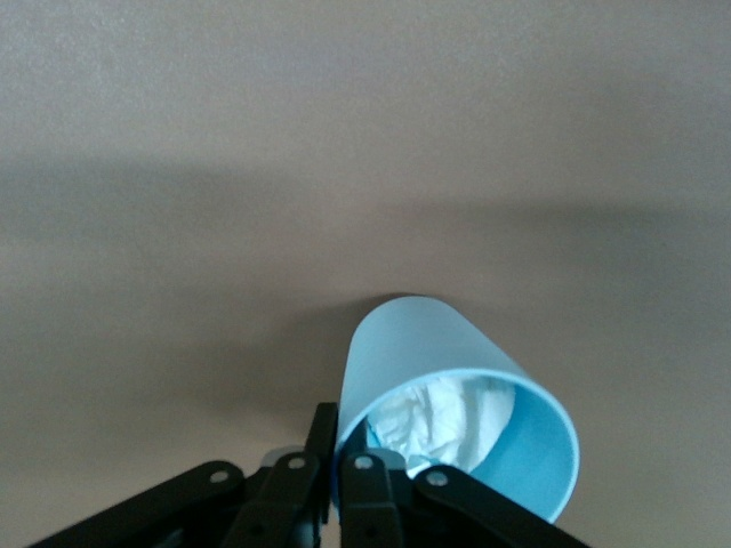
Operator: Estimate the real-world distance between the blue cup located at 423,355 and the spot at pixel 224,309. Answer in cm.
Robot: Approximately 10.1 centimetres.
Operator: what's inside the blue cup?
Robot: There's a crumpled white piece of soft material, like cloth or tissue, inside the blue cup.
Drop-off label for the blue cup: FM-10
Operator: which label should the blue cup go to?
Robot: FM-10
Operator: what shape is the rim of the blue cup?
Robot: The rim of the blue cup is round.
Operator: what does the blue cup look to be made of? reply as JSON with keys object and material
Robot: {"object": "blue cup", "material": "plastic"}
Operator: Would you say the spot at pixel 224,309 lies more than 8.9 centimetres from where the camera is? True or false?
Robot: True.
